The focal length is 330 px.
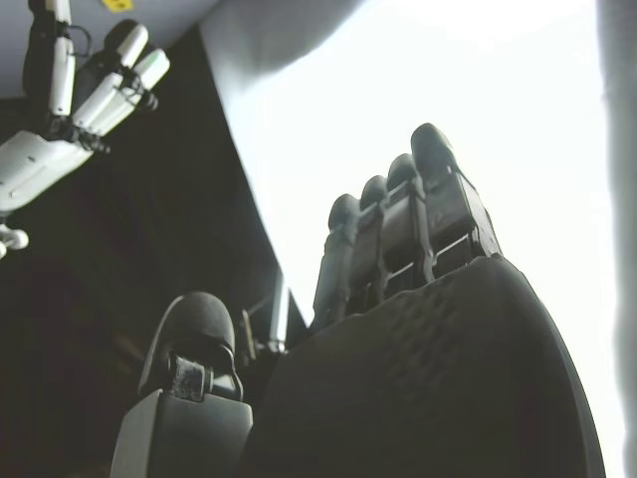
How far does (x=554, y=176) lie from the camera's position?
385mm

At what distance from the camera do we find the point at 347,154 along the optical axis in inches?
20.63

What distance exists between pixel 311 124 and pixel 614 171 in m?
0.418

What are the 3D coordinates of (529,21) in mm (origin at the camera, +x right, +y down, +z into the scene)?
(211, -262, 362)

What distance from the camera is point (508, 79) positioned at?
38.9 cm

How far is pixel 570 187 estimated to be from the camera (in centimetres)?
37.9

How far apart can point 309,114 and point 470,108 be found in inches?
10.07

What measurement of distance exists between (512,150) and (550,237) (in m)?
0.117

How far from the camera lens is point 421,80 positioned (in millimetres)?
445

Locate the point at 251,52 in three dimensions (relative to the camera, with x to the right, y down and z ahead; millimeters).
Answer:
(-157, -354, 573)

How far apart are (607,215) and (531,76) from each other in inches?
7.10

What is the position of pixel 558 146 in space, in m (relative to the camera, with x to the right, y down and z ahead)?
(0.251, -0.124, 0.376)

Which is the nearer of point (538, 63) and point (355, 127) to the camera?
point (538, 63)

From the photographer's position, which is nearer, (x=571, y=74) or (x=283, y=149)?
(x=571, y=74)

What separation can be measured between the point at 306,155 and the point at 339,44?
0.173m

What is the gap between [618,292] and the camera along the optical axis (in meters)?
0.377

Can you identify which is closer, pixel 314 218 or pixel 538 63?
pixel 538 63

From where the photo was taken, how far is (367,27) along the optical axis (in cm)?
46.6

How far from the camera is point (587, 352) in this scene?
0.405m

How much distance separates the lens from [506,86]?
39.3cm

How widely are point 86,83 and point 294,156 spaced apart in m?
0.333
